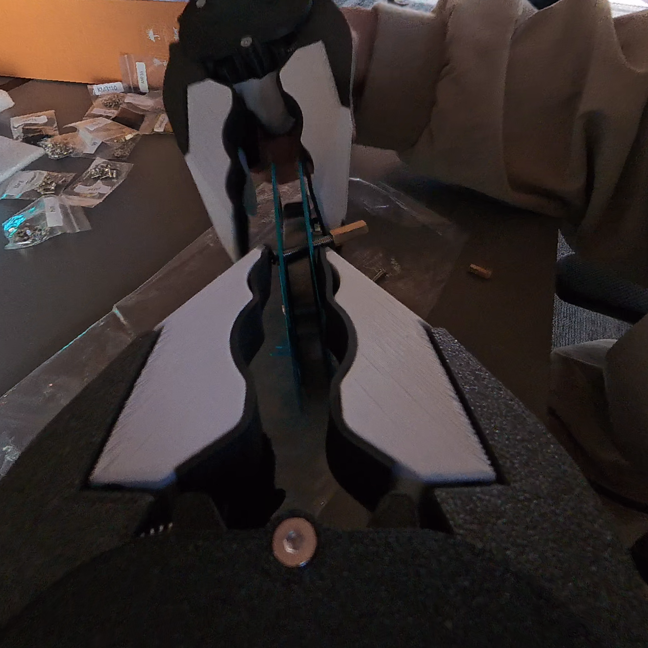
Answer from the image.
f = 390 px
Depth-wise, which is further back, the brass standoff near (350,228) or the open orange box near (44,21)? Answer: The open orange box
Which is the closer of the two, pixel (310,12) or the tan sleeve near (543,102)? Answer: Pixel (310,12)
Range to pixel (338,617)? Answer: Approx. 4.9 cm
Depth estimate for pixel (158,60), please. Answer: Approx. 38.5 cm
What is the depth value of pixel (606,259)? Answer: Approx. 32.6 cm
